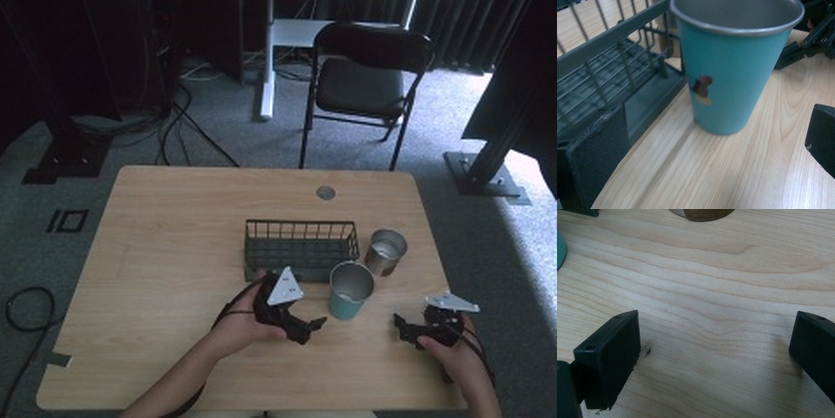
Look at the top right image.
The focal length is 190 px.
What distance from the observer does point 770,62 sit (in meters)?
0.121

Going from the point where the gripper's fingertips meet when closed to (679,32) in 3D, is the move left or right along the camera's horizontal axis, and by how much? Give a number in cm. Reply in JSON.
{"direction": "left", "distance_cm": 2.2}

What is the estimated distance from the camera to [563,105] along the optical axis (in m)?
0.194

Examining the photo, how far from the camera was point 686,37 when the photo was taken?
0.117 meters

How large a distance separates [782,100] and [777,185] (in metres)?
0.102

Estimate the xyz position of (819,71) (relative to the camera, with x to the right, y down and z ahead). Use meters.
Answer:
(0.169, -0.046, 0.252)

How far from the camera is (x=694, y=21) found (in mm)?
102

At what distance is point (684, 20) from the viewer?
10.5 centimetres

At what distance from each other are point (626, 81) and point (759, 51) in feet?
0.504

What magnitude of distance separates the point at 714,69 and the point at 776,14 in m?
0.067

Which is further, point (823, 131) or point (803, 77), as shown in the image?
point (803, 77)

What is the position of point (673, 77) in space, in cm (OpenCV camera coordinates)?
(-2.7, -3.2, 22.1)

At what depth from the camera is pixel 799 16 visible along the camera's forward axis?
0.337 feet

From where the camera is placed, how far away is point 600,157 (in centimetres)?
6.9

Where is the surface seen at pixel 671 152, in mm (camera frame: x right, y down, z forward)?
(-23, 44, 174)

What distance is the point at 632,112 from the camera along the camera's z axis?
18.3 cm

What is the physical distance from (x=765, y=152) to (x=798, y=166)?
0.029 metres

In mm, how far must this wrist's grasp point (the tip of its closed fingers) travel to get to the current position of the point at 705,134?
77

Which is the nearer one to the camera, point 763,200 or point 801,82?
point 763,200

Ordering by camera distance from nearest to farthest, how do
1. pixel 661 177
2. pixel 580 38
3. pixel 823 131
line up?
pixel 823 131 < pixel 661 177 < pixel 580 38

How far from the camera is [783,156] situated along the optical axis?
0.557 feet

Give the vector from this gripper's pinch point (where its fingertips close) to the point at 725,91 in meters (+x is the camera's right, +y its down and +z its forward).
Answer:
(0.010, -0.017, 0.021)

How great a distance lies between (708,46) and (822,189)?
145mm

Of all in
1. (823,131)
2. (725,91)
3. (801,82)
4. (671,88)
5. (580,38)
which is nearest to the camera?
(823,131)

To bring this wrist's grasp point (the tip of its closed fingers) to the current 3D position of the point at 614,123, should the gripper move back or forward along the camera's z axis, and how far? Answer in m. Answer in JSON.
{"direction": "back", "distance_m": 0.036}

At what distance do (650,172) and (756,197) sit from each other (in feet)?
0.294

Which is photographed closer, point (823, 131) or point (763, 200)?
point (823, 131)
